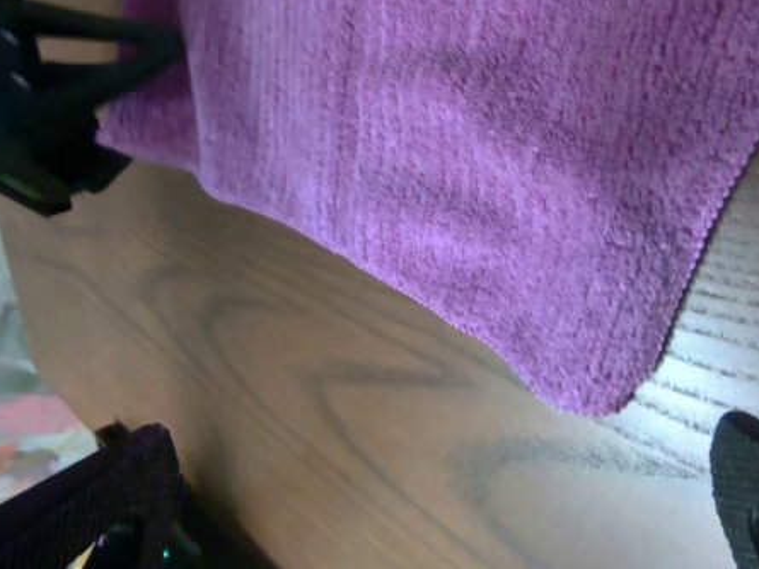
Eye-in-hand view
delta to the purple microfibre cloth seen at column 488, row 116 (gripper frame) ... right: 1.6 centimetres; up: 4.1 centimetres; forward: 9.7 centimetres
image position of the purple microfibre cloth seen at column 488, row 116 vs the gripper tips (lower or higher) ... higher
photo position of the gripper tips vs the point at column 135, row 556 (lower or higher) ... higher
